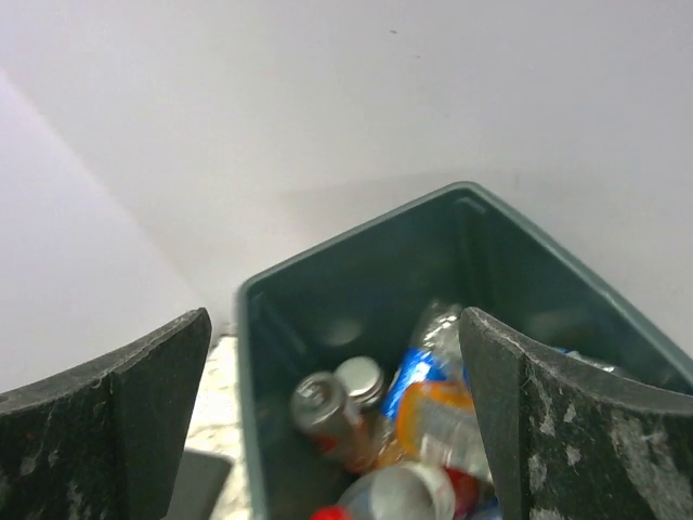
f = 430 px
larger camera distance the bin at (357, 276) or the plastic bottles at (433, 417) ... The bin.
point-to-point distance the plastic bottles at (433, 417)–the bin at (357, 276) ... 0.167 m.
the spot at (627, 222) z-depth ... 0.421 m.
